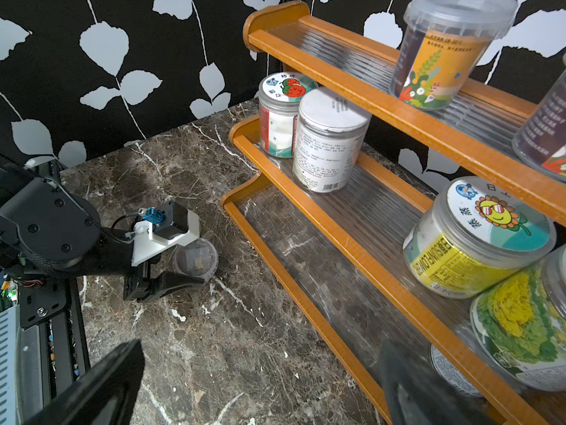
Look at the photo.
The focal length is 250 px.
(1) Does the sunflower-lid jar near (x=481, y=234) appear on the left or right relative to the tool tip?
Solution: In the photo, the sunflower-lid jar near (x=481, y=234) is found to the right of the gripper.
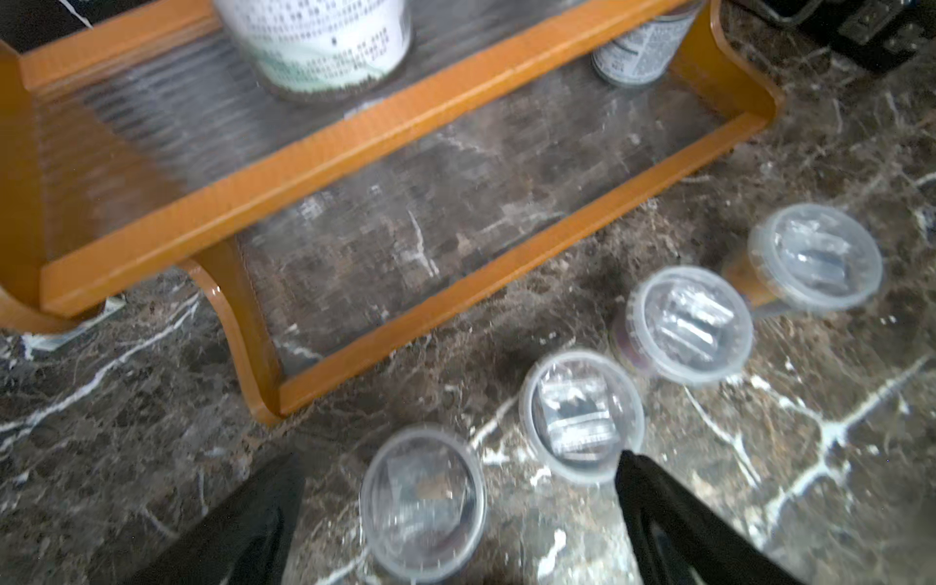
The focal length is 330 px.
(2) Does the tin can near (x=632, y=62) appear on the left or right relative to the tool tip?
Solution: In the photo, the tin can near (x=632, y=62) is found to the right of the gripper.
